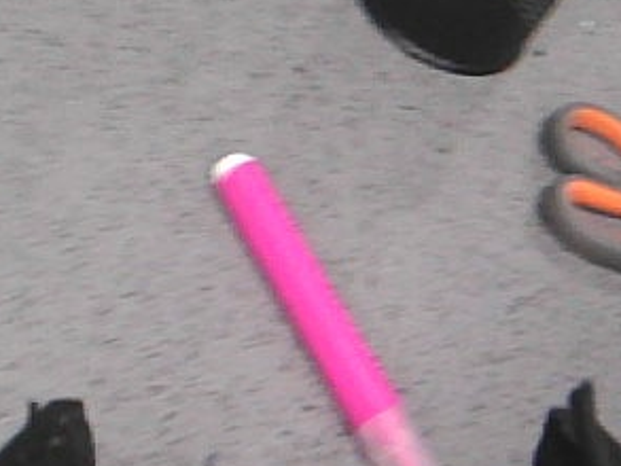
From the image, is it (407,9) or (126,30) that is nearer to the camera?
(126,30)

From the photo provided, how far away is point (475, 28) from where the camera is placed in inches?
15.80

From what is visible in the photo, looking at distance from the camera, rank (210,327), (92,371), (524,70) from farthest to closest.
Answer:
(524,70) > (210,327) > (92,371)

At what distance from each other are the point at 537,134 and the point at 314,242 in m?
0.12

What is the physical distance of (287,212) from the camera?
12.95 inches

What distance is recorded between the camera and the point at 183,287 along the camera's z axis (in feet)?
1.03

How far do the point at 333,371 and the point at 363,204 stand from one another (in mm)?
75

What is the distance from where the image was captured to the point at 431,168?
37.9 cm

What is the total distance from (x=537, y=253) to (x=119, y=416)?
166 mm

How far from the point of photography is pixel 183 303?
0.31 metres

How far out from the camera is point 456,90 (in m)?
0.41

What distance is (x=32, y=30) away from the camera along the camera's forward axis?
35.2 centimetres

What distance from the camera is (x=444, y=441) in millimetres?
314

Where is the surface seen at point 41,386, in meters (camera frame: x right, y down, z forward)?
(-0.071, 0.040, 0.280)

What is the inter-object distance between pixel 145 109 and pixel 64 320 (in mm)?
87

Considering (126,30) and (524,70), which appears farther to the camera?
(524,70)

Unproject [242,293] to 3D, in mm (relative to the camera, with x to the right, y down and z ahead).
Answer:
(-21, 18, 319)

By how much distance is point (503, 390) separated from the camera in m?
0.33

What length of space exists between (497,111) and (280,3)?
9.5cm

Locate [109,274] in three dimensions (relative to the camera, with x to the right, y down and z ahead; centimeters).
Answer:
(-5.9, 1.2, 30.6)

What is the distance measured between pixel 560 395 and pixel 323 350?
0.282 feet

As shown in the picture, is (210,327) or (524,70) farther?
(524,70)

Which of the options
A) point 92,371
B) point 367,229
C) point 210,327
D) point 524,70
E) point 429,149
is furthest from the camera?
point 524,70
